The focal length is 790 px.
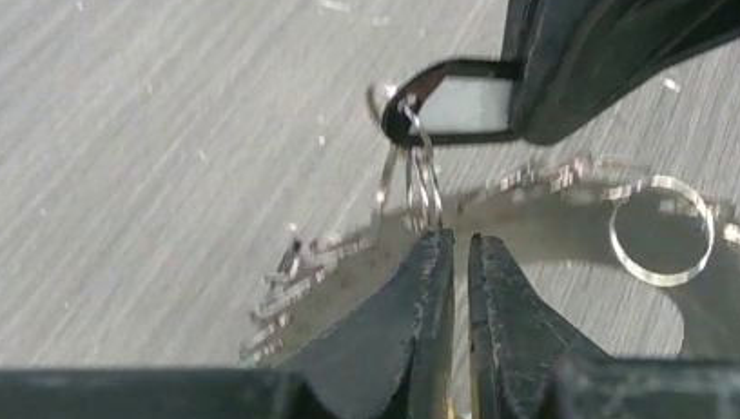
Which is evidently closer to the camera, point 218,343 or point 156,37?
point 218,343

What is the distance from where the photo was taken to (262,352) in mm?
294

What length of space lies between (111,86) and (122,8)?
5.2 cm

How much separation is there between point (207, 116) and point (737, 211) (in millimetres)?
235

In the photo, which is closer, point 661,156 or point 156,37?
point 661,156

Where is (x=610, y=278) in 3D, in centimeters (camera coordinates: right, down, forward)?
(9.6, 2.7, 30.3)

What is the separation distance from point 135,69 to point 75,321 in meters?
0.13

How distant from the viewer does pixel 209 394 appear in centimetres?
3.6

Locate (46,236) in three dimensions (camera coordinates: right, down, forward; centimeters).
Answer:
(-12.7, 1.0, 33.2)

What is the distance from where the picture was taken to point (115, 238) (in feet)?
1.08

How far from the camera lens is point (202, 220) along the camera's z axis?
1.084ft

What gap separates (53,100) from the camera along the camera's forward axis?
37.2cm

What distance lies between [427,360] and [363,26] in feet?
1.02

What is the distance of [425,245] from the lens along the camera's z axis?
0.14 meters

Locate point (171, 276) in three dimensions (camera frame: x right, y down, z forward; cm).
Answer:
(-7.5, 2.5, 31.8)

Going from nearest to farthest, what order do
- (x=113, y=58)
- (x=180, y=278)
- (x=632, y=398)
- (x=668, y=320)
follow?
(x=632, y=398), (x=668, y=320), (x=180, y=278), (x=113, y=58)

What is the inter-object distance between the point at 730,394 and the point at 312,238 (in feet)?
0.96

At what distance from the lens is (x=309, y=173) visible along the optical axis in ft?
1.11

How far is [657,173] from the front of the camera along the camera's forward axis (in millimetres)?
324

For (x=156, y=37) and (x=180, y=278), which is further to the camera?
(x=156, y=37)

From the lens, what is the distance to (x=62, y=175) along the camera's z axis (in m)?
0.35

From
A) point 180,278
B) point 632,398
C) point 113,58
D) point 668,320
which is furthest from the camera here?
point 113,58

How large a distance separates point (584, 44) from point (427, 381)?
6.4 centimetres
